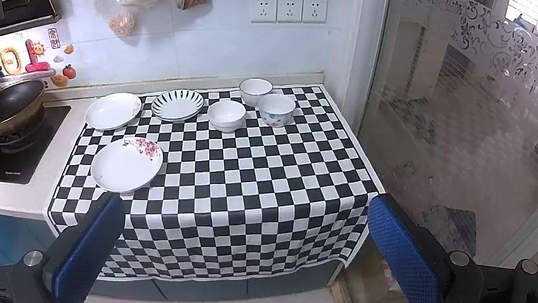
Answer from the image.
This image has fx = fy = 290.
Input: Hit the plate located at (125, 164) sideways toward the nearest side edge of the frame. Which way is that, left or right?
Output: left
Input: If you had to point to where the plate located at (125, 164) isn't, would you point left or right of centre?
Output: right
